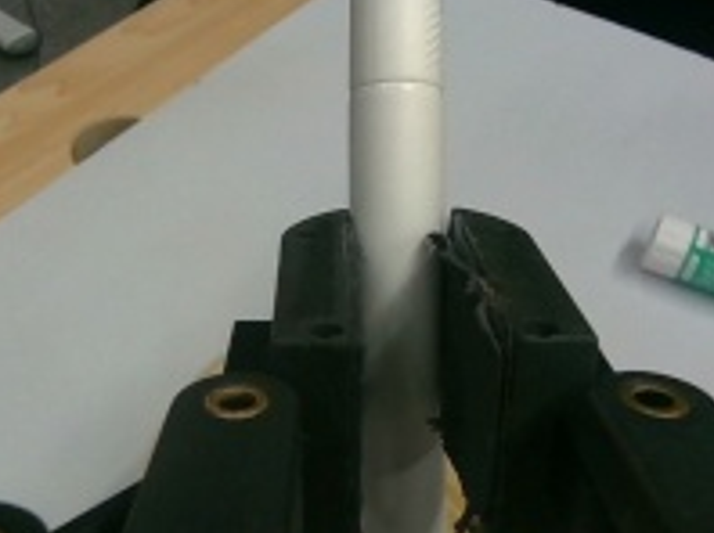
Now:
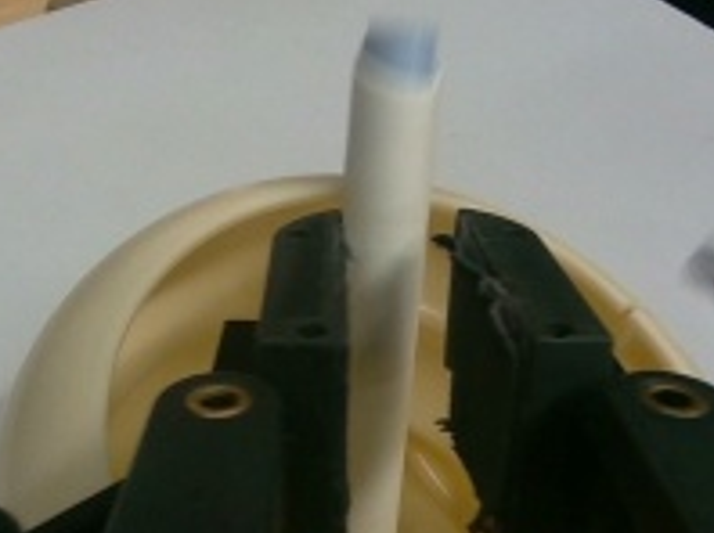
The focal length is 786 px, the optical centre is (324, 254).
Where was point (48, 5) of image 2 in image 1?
[74, 151]
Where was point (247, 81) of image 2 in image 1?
[240, 186]
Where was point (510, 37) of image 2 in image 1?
[450, 87]
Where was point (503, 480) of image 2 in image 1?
on the gripper
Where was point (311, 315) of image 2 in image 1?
on the gripper
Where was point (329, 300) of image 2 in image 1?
on the gripper
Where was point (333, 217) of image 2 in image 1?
on the gripper
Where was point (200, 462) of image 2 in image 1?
on the gripper
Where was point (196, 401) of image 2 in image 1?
on the gripper
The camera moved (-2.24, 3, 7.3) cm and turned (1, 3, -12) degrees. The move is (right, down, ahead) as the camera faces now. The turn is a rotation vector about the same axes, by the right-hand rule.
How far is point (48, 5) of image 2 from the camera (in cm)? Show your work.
Same point in image 1: (74, 151)
Lens distortion: small
Without the rotation = (74, 151) rotated by (-1, -3, 12) degrees = (55, 108)
Disparity in y = 108 - 5 = 103 px
Pixels from centre = 108 - 254 = -146 px
Depth = (focal length * move down - pixels from centre * move ahead) / disparity = (786 * 3 - (-146) * 7.3) / 103 = (2358 - (-1065.8)) / 103 = 3423.8 / 103 = 33.2 cm
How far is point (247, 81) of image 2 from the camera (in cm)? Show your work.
Same point in image 1: (240, 186)
Lens distortion: small
Without the rotation = (240, 186) rotated by (-1, -3, 12) degrees = (213, 179)
Disparity in y = 179 - 81 = 98 px
Pixels from centre = 179 - 254 = -75 px
Depth = (focal length * move down - pixels from centre * move ahead) / disparity = (786 * 3 - (-75) * 7.3) / 98 = (2358 - (-547.5)) / 98 = 2905.5 / 98 = 29.6 cm
